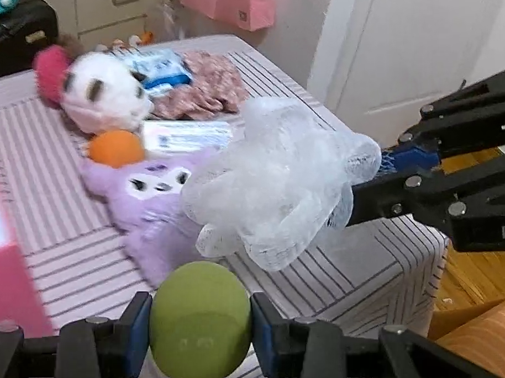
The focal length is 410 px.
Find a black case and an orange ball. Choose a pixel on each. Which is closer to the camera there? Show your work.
Black case: pixel (10, 31), depth ≈ 82.3 cm
Orange ball: pixel (116, 148), depth ≈ 32.0 cm
Compare the depths: 32.0 < 82.3
Closer: orange ball
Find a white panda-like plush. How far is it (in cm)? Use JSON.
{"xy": [107, 92], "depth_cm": 32.4}
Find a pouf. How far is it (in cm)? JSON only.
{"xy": [275, 180], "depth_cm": 17.2}
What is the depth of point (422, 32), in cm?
103.1
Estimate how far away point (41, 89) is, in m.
0.384
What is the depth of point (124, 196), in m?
0.289
